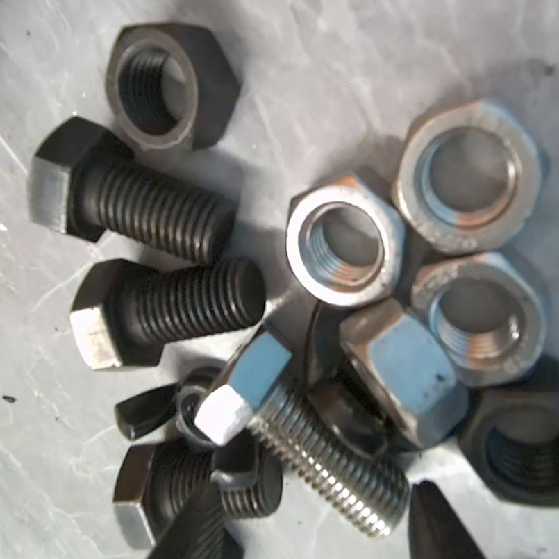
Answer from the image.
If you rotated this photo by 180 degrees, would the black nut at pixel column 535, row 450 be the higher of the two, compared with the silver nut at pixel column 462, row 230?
yes
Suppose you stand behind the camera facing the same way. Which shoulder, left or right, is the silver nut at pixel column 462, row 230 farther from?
left
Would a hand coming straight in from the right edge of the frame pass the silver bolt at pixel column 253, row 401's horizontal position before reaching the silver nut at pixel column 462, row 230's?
no
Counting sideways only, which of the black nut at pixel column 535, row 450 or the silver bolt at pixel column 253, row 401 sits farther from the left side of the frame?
the black nut
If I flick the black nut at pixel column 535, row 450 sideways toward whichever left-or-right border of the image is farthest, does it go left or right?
left
